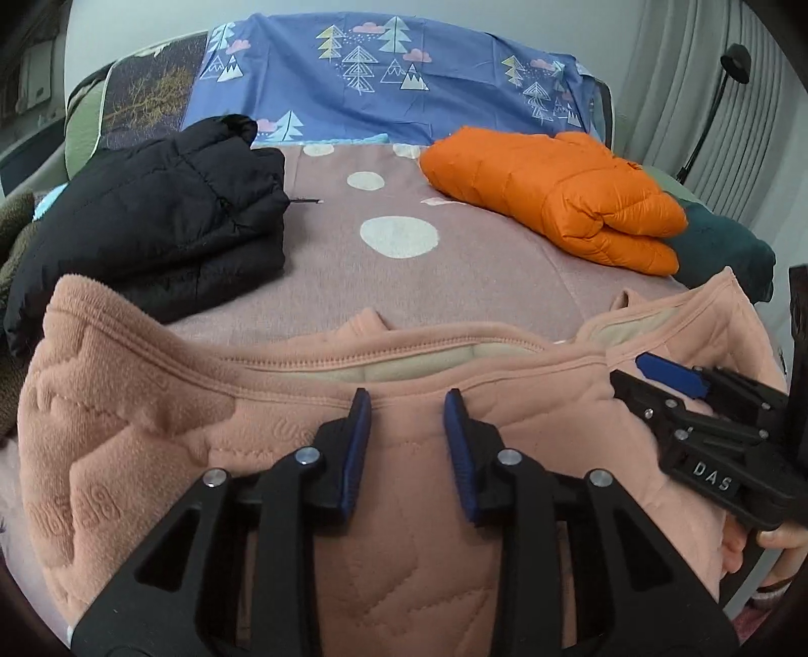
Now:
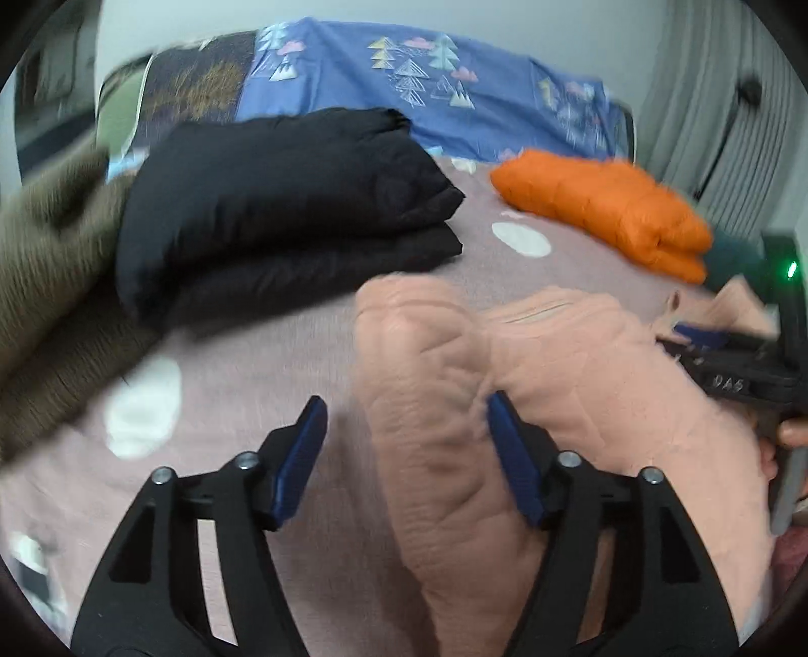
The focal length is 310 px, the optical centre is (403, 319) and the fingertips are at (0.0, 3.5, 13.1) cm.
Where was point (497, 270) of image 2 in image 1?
[335, 283]
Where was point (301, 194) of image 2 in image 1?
[92, 244]
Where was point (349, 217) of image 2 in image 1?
[142, 256]
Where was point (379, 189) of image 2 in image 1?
[177, 216]
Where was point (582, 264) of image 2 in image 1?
[478, 263]
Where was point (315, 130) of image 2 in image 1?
[142, 161]
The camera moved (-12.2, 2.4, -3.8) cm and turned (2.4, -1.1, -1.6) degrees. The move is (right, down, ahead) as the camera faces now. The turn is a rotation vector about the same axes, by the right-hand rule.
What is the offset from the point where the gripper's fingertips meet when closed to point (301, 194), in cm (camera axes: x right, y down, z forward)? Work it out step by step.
In image 1: (92, 244)
Lens distortion: too large to triangulate
Estimated depth ~ 15.5 cm
Right of the camera ~ -5.7 cm
Down from the camera ~ -6.9 cm
Offset = (right, down, depth) - fingertips = (-5.7, -6.9, 15.5) - (0.0, 3.5, 13.1) = (-5.7, -10.4, 2.4) cm
Would the fingertips close on that exact spot? no
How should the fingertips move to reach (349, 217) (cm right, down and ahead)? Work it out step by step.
In image 1: (142, 256)
Lens distortion: too large to triangulate
Estimated depth ~ 17.8 cm
Right of the camera ~ -3.3 cm
Down from the camera ~ -6.1 cm
Offset = (right, down, depth) - fingertips = (-3.3, -6.1, 17.8) - (0.0, 3.5, 13.1) = (-3.3, -9.6, 4.7) cm
Would the fingertips close on that exact spot? no
